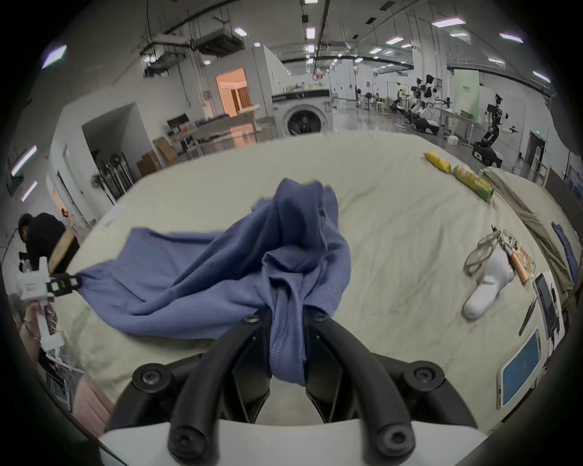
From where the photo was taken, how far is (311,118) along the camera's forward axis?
1516 mm

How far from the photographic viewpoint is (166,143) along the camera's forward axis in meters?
3.907

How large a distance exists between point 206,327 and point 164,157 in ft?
19.374

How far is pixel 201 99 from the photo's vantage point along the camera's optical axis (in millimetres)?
4244

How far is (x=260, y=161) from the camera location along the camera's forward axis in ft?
1.961

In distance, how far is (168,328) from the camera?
0.115 meters

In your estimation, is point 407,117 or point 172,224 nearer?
point 172,224

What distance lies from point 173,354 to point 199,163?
35.66 inches

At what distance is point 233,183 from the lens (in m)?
0.502

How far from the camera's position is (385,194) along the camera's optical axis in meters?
0.349

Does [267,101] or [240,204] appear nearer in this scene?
[240,204]

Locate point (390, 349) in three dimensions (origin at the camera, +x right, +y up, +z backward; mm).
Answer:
(115, -135, -150)

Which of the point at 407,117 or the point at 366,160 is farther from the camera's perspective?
the point at 407,117

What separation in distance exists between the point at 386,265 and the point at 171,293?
0.925ft

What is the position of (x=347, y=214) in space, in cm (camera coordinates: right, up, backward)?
(10.6, 3.6, -32.0)

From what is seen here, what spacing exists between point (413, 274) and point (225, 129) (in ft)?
6.283

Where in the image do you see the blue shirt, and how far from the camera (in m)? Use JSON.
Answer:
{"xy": [202, 283], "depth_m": 0.160}

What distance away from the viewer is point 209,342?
189 mm
